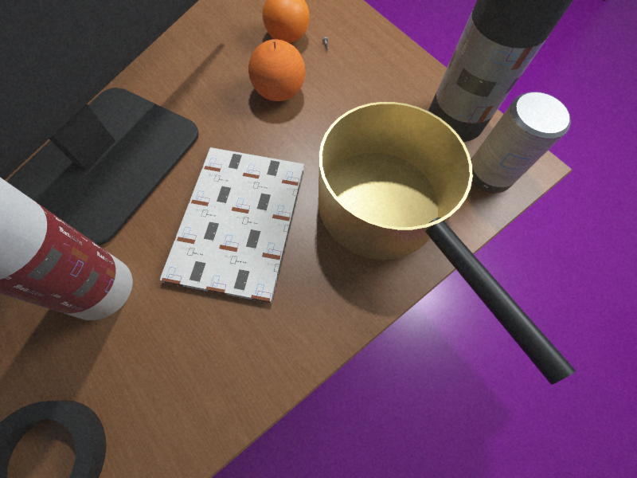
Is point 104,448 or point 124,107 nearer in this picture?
point 104,448

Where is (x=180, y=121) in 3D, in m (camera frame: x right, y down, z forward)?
(-0.200, -0.170, 0.500)

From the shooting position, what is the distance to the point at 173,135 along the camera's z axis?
1.606 ft

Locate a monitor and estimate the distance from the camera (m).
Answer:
(55, 98), 0.372 m

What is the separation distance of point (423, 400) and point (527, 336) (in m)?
0.809

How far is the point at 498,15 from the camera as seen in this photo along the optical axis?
0.356 meters

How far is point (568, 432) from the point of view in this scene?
3.195 feet

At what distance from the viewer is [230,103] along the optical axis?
0.530 metres

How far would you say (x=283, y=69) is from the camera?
472 mm

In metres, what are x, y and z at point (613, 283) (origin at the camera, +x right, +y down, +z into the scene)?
(0.986, 0.148, 1.157)

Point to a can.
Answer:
[518,141]

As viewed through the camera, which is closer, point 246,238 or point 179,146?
point 246,238

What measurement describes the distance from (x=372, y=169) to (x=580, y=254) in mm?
1099

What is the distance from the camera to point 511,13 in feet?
1.138

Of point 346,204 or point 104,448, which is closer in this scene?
point 104,448

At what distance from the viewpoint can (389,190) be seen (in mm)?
474

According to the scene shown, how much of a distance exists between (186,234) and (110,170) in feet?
0.485

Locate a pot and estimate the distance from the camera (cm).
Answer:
(412, 189), 47.6 cm

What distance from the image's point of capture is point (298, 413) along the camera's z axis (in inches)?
38.07

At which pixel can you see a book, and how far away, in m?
(236, 226), 0.436 m

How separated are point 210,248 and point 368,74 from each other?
379 mm
